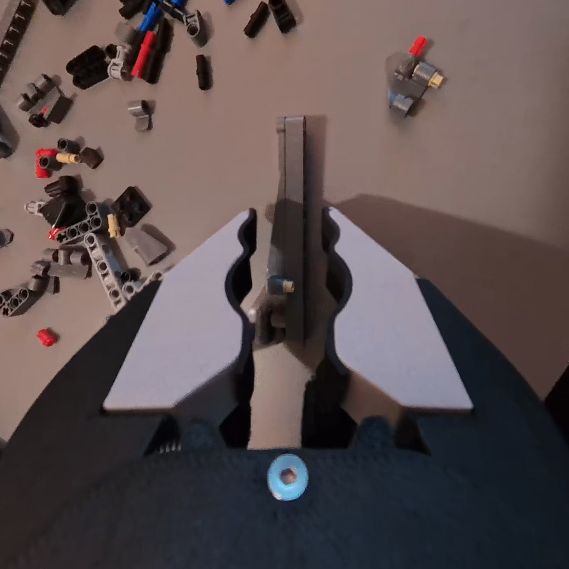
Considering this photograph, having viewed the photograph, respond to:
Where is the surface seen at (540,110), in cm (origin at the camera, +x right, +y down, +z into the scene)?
(10.4, -7.1, 12.6)

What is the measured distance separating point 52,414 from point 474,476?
74 millimetres

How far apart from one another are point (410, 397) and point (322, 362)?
0.305 feet

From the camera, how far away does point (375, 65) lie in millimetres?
139

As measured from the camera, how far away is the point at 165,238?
0.173 meters

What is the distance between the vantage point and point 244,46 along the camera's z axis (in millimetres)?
152

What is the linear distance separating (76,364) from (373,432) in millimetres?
62

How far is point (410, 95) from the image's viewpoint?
0.442 ft

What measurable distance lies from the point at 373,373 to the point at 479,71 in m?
0.138

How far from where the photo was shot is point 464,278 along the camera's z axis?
0.462ft

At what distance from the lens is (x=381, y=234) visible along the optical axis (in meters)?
0.147

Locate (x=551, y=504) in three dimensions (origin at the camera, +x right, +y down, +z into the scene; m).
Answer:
(0.040, 0.032, 0.053)

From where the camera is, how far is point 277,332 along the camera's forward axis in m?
0.162

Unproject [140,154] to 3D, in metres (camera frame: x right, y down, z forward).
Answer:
(-0.077, -0.070, 0.171)

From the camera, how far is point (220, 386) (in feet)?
0.233

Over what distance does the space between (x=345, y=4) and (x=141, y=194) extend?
0.448 ft

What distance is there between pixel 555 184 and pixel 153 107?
0.190 m

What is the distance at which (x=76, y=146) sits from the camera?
178 millimetres
